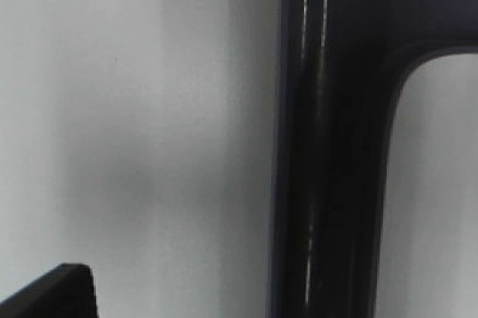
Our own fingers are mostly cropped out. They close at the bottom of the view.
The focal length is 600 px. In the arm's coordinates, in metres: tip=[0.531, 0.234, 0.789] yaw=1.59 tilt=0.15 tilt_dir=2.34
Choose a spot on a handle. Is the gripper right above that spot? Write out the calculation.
Handle: pixel (327, 188)
Where the gripper would land: (291, 197)
Gap right in the picture ~ 0.011 m
Gap up in the picture ~ 0.003 m
Picture right, in the arm's axes = (cos(yaw), sin(yaw)) = (cos(1.59), sin(1.59)) = (-0.019, 1.000)
Picture up, in the arm's axes = (-sin(yaw), cos(yaw)) = (-1.000, -0.019)
Move = gap right * picture right + gap up * picture up = 0.011 * (-0.019, 1.000) + 0.003 * (-1.000, -0.019) = (-0.003, 0.011) m
New position = tip + move = (0.531, 0.234) + (-0.003, 0.011) = (0.528, 0.245) m
Distance to move = sqrt((-0.003)**2 + 0.011**2) = 0.011 m
Lined up (within 0.02 m)? 0.011 < 0.02, so yes
